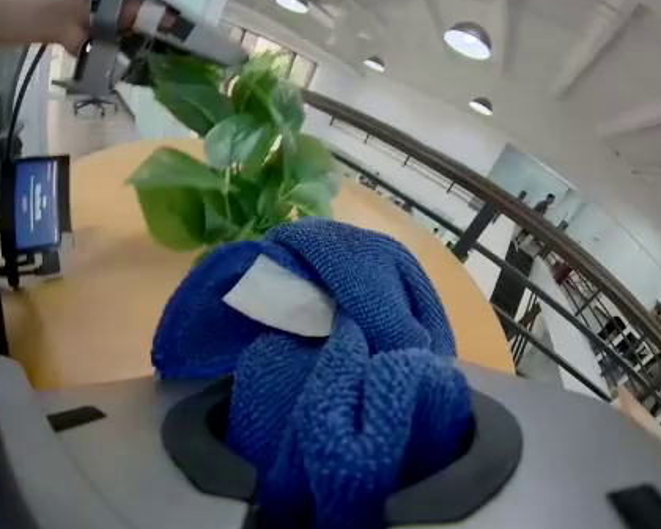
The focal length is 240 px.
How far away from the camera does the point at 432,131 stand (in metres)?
4.927

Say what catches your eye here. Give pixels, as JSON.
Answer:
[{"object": "plant", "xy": [235, 161]}, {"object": "cloth", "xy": [329, 353]}, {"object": "blue screen", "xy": [36, 208]}]

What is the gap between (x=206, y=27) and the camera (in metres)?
0.127

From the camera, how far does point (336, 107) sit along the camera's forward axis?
0.980 meters

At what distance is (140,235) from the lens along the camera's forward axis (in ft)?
0.969

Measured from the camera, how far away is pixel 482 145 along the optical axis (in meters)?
4.515

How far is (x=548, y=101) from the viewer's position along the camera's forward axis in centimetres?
318.0

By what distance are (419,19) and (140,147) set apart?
5.327 m

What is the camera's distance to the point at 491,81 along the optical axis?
3.603 m

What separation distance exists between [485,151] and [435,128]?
1345 mm

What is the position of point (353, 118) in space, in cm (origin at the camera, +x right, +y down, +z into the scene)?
(9.9, -65.2, 94.5)

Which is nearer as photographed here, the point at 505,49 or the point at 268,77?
the point at 268,77

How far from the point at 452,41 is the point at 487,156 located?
3.834 meters

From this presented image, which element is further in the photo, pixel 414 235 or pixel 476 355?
pixel 414 235

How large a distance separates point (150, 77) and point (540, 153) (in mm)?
6631

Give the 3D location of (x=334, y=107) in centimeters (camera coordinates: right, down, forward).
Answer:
(1.2, -74.0, 98.3)

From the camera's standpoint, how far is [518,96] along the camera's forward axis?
350.9 cm

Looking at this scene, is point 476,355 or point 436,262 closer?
point 476,355
